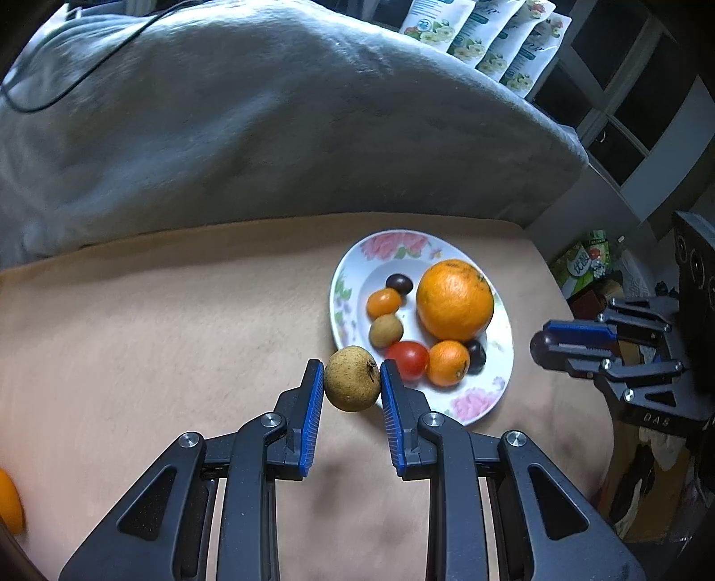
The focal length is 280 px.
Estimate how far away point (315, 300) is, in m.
0.223
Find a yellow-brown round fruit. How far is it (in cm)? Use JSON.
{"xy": [351, 370], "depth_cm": 11.0}
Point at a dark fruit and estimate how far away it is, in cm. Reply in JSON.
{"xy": [477, 355], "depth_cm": 21.0}
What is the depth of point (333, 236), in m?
0.252
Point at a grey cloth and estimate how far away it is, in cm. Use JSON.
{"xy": [249, 110], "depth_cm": 13.3}
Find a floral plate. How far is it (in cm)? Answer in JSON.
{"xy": [385, 253], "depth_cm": 24.4}
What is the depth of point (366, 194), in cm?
24.4
